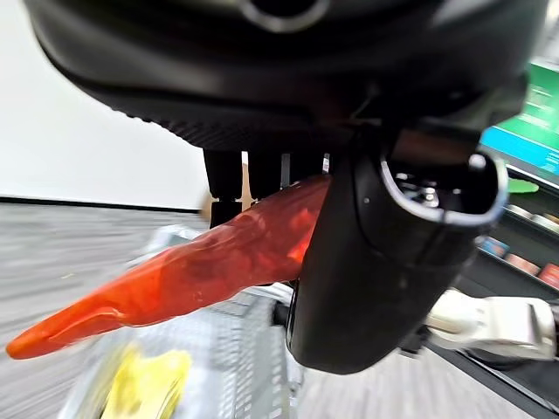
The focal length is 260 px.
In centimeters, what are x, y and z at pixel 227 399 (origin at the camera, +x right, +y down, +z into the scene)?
(-13.4, 37.4, 55.7)

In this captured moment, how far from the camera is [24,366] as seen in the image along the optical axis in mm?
691

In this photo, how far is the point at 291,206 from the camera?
10.3 cm

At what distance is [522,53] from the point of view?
45mm

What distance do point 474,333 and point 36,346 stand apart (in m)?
0.375

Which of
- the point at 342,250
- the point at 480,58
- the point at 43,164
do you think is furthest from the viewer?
the point at 43,164

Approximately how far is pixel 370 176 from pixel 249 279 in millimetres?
70

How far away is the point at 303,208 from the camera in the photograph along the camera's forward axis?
10.0cm

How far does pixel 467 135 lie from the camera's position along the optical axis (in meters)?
0.054

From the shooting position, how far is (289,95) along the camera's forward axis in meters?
0.055

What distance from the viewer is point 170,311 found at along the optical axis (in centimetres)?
10.9

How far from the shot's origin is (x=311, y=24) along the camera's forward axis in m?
0.046

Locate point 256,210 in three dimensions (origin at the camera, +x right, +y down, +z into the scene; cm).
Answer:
(-1.4, -0.4, 10.8)

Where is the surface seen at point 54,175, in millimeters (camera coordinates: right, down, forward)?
(-1283, -252, 1430)

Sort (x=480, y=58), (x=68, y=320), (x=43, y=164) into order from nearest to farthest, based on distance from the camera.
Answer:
(x=480, y=58), (x=68, y=320), (x=43, y=164)

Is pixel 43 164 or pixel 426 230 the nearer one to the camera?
pixel 426 230

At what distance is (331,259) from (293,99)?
4.1 cm

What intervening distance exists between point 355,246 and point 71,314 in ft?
0.358

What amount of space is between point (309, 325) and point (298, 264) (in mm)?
22

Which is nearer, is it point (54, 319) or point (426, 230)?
point (426, 230)

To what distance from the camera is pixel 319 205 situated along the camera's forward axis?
98mm

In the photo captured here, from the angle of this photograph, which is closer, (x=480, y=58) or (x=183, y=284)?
(x=480, y=58)

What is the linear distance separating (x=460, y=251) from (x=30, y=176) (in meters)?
1.900
